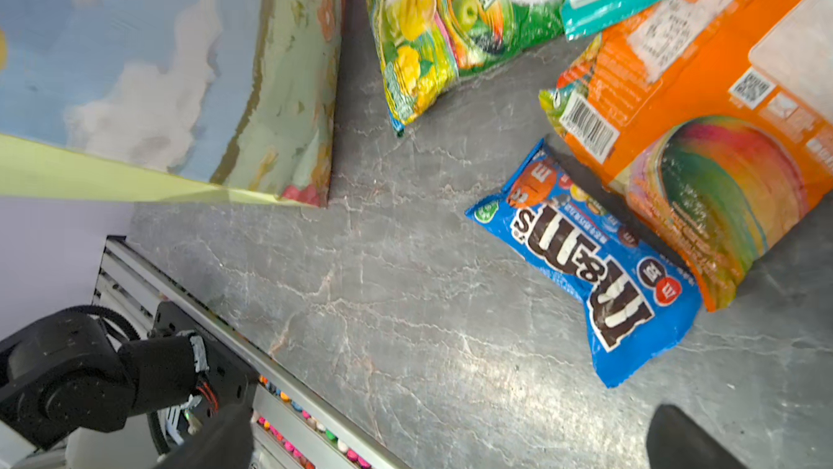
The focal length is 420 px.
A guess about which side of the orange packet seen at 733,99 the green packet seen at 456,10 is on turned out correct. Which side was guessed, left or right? Left.
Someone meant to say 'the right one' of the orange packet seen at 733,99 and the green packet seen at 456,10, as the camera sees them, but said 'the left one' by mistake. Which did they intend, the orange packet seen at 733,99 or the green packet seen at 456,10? The orange packet.
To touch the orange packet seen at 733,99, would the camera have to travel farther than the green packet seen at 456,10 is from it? No.
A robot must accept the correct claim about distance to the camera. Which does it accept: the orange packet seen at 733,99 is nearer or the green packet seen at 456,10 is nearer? The orange packet is nearer.
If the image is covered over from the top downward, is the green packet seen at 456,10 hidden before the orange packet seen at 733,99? Yes.
